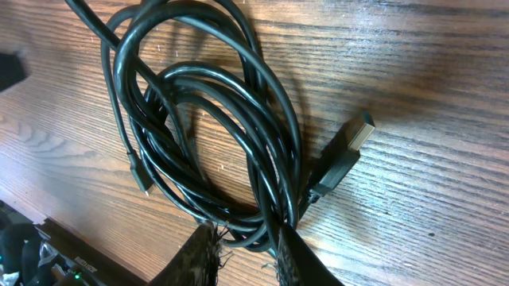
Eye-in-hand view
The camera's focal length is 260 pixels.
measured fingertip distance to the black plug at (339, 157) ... 4.6 cm
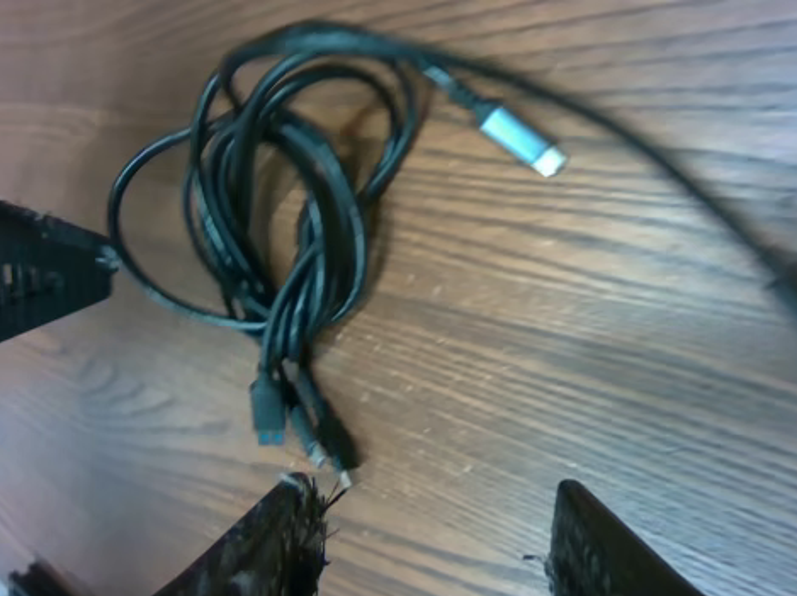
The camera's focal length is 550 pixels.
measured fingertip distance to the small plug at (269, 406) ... 16.2 cm
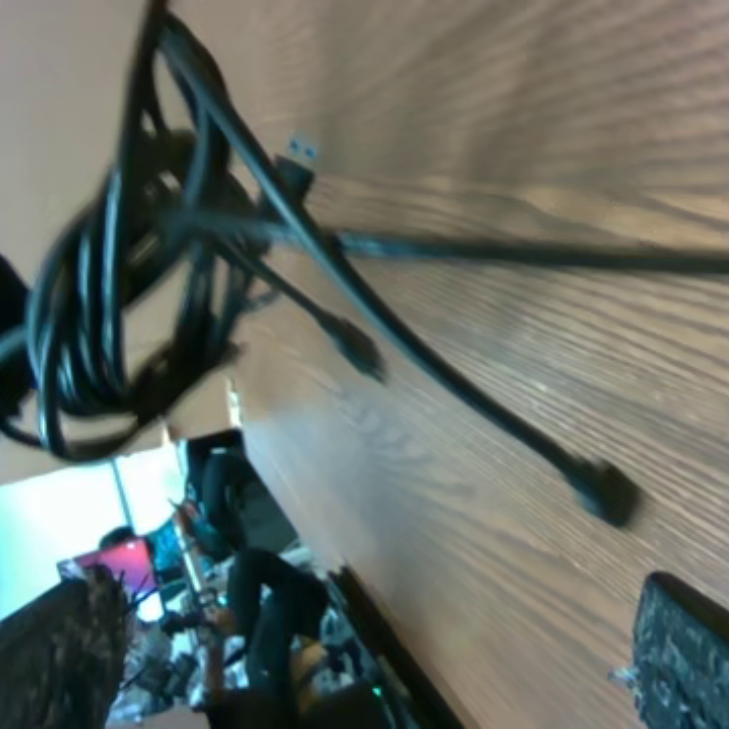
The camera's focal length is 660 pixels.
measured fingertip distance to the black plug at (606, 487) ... 18.4 cm
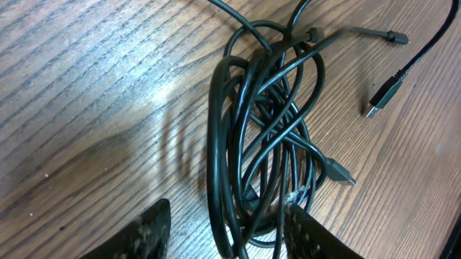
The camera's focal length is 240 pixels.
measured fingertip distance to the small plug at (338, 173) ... 13.8 cm
